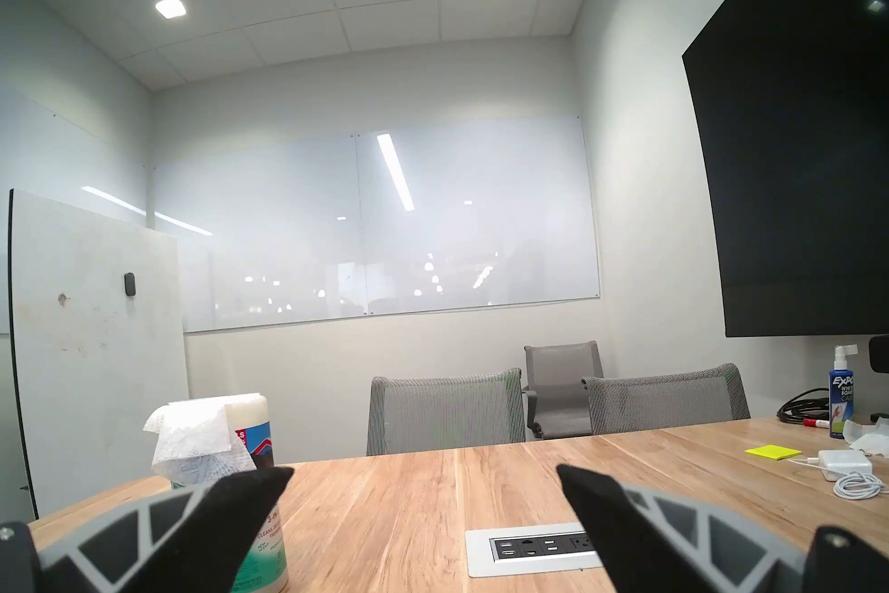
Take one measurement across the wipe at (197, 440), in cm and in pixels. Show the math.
Physical size: about 7.7 cm
Opposite edges: (155, 448), (237, 434)
Size in the image = sqrt((237 - 155)^2 + (448 - 434)^2) = 83 px
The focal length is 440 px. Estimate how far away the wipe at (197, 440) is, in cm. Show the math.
Depth = focal length * physical size / size in the image = 440 * 7.7 / 83 = 40.8 cm
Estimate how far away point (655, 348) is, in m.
2.02
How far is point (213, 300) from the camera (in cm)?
290.0
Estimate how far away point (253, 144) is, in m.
2.88
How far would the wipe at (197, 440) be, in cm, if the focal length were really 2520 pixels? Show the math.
Depth = focal length * physical size / size in the image = 2520 * 7.7 / 83 = 233.8 cm
